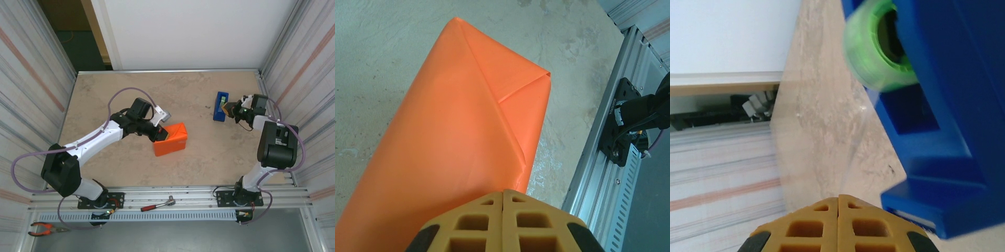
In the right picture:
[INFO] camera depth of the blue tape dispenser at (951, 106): 8.8 centimeters.
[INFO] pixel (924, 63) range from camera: 8.8 centimeters.
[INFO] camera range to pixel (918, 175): 12.3 centimeters.
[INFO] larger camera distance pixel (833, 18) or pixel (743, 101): Pixel (743, 101).
